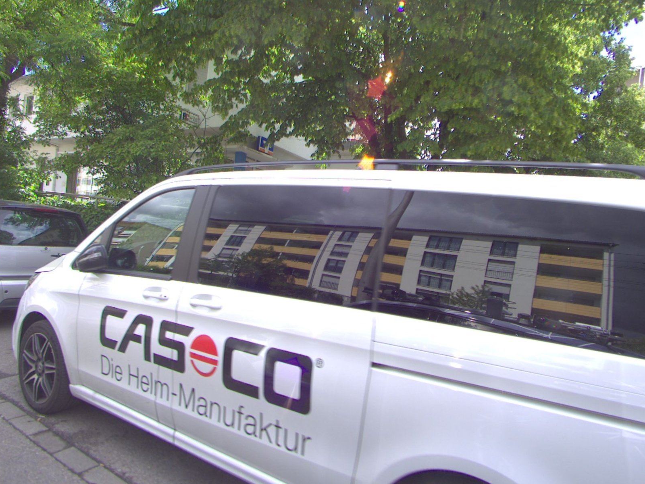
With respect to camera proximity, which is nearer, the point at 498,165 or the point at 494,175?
the point at 494,175

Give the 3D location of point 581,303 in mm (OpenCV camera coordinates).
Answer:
(881, 202, 1341)

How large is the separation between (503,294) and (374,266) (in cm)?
51

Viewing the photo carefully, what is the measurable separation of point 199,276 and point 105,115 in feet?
25.0

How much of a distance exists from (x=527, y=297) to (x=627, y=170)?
0.55m

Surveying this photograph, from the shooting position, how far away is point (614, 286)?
51.9 inches

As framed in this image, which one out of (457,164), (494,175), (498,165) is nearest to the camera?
(494,175)

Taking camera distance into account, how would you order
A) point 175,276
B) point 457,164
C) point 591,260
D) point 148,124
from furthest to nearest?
point 148,124
point 175,276
point 457,164
point 591,260

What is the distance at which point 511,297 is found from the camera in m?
1.45

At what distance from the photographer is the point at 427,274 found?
5.29 ft

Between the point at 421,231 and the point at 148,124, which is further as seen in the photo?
the point at 148,124

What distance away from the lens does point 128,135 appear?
7.28 meters

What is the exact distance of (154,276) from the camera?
7.98 ft

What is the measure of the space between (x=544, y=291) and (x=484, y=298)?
20 centimetres

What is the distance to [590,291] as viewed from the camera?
1335mm

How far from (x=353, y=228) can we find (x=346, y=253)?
126mm

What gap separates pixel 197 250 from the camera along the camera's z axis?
7.62 ft

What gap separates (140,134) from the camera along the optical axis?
24.6ft

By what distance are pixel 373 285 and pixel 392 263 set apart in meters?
0.13

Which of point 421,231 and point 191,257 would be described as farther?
point 191,257

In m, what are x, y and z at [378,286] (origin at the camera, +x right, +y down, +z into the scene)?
(0.24, 0.19, 1.73)

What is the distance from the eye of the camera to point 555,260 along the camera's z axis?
54.9 inches

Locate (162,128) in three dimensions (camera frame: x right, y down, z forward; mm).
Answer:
(-3057, -2093, 7699)
